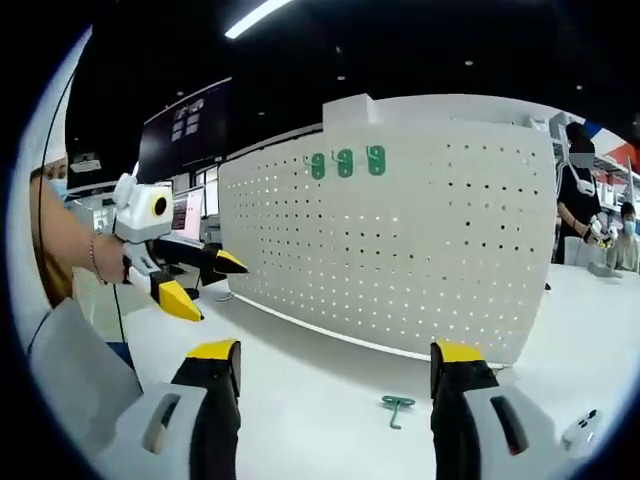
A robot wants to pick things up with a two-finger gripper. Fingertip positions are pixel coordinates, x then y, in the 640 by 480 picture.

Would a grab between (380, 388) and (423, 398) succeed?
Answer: No

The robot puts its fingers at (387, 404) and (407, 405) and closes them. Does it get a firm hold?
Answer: No

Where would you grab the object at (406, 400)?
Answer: [[373, 401], [420, 407]]

